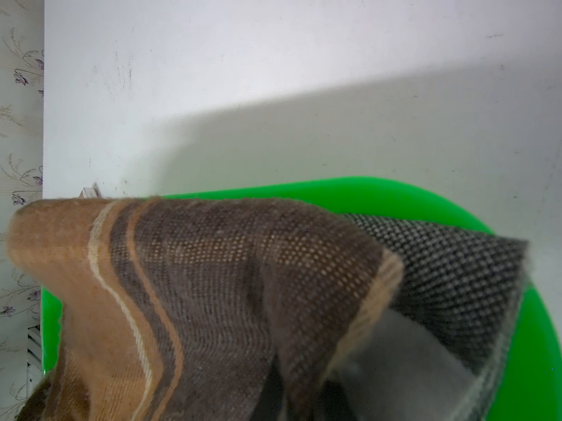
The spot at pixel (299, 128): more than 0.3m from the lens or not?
No
